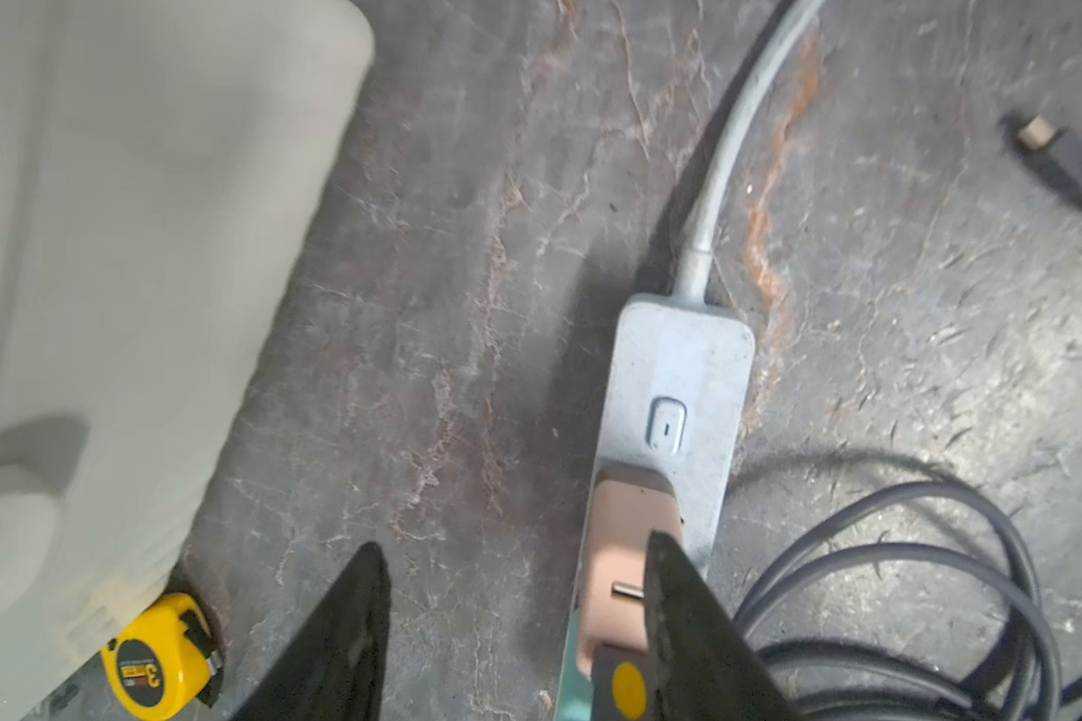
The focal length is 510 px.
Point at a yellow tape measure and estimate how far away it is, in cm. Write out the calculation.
Pixel: (159, 666)
Edge pixels: (108, 681), (216, 638)
Apparent span = √((216 - 108)² + (681 - 638)²) = 116 px
Real span ≈ 6.4 cm
Distance = focal length · real span / apparent span = 510 · 6.4 / 116 = 28.1 cm
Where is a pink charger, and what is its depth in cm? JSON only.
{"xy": [621, 557], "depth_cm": 13.8}
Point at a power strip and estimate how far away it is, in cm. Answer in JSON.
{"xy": [682, 367], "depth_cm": 17.0}
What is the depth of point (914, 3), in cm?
16.1
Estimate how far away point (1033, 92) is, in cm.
15.6
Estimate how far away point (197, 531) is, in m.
0.278
